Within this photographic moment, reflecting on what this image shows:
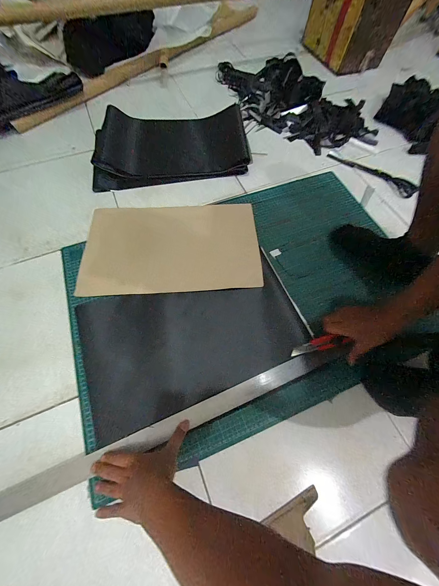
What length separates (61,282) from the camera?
54.6 cm

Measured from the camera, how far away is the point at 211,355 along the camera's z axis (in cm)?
47.8

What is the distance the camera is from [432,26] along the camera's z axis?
1205mm

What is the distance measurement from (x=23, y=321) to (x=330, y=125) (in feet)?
3.88

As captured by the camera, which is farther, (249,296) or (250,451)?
(249,296)

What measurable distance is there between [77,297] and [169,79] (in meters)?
1.04

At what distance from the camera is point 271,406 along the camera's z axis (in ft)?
1.46

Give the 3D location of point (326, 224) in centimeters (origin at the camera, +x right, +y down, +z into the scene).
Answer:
(32.9, -21.1, 64.5)

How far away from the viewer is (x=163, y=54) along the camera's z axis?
89.5 cm

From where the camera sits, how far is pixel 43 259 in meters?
0.57

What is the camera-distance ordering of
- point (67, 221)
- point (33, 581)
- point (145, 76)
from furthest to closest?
1. point (145, 76)
2. point (67, 221)
3. point (33, 581)

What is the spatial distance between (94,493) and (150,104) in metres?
1.47

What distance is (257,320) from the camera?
506 mm

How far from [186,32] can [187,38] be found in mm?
19

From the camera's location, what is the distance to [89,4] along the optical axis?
0.75 metres

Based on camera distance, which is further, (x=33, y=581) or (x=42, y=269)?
(x=42, y=269)

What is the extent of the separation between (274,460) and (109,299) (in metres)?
0.51

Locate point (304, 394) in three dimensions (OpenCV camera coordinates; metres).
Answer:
(0.185, 0.220, 0.456)

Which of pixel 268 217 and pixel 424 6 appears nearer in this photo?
pixel 268 217

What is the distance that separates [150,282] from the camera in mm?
535

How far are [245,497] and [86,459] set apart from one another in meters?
0.31

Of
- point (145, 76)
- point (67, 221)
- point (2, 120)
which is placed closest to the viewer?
point (67, 221)

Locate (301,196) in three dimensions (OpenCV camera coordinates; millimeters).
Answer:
(268, -316, 687)
